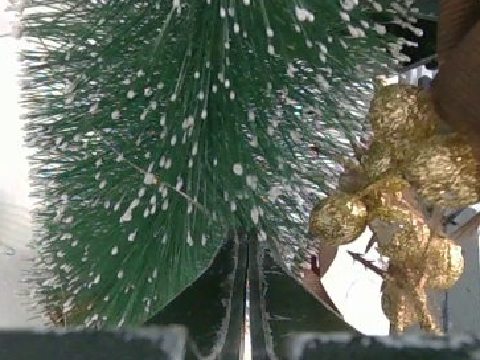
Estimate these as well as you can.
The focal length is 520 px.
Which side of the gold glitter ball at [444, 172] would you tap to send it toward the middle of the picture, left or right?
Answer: Right.
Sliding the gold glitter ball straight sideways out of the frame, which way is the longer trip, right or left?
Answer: Left.
